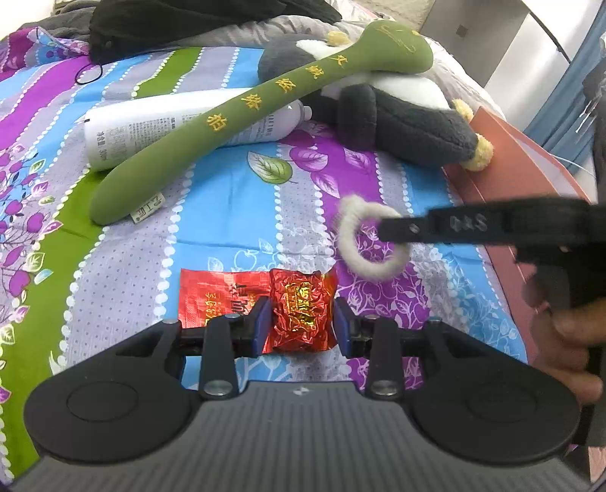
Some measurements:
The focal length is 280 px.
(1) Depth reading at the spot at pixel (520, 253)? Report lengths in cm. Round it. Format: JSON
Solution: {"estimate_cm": 10}
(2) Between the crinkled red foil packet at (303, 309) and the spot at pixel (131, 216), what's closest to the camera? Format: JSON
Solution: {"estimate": "crinkled red foil packet at (303, 309)"}
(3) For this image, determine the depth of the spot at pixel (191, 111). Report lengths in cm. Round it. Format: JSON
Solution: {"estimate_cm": 22}
